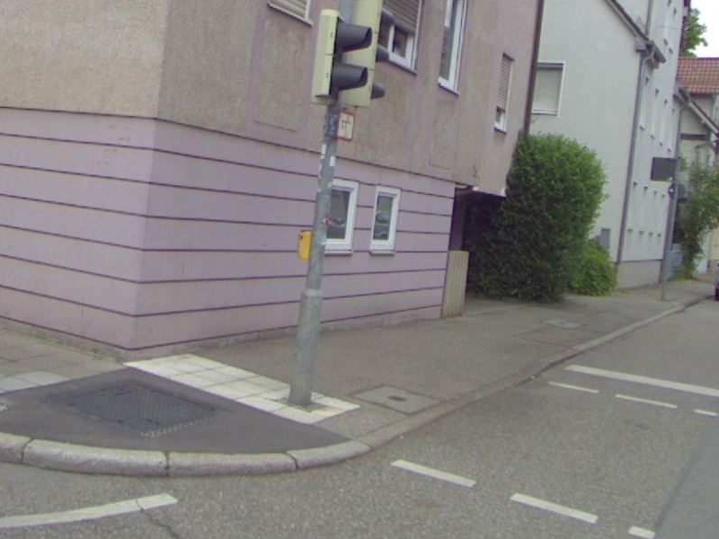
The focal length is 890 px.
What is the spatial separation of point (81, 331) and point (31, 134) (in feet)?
5.55

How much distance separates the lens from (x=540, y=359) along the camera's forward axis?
10569 millimetres

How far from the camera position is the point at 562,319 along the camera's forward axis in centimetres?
1639

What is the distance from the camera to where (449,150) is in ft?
41.1

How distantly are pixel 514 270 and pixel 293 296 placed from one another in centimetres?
1030

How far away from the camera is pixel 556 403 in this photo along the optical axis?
8.44 m

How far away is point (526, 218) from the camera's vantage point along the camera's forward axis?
59.8ft

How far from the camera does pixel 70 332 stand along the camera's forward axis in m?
6.99

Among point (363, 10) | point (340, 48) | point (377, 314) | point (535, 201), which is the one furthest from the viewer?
point (535, 201)

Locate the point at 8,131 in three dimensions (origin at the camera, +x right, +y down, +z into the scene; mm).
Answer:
(-3041, -1143, 7344)

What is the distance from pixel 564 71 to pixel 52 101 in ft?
67.6

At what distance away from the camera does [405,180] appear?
11.2m

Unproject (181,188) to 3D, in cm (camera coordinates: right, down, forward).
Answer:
(-143, -63, 702)

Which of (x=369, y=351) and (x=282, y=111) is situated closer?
(x=282, y=111)

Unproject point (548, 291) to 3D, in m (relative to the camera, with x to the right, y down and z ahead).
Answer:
(3.74, 0.39, 18.53)

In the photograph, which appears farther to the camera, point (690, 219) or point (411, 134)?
point (690, 219)

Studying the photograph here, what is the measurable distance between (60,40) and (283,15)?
2072mm

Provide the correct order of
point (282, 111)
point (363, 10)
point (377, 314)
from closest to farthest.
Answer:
1. point (363, 10)
2. point (282, 111)
3. point (377, 314)

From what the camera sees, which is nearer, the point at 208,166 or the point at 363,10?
the point at 363,10

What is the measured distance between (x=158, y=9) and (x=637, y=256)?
2384cm

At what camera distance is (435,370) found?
9.00m

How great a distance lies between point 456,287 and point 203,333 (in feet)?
21.9

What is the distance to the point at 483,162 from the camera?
1399 cm
